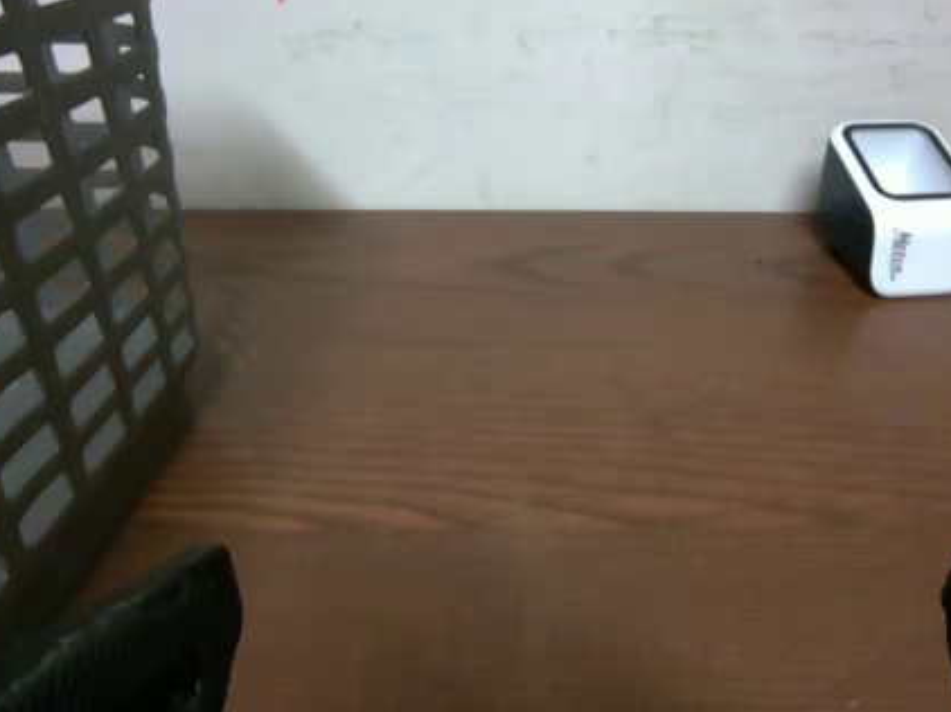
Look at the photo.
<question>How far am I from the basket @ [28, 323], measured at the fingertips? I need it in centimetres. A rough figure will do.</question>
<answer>23</answer>
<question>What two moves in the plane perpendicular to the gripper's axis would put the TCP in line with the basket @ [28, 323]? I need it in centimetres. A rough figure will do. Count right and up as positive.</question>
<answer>-18, -3</answer>
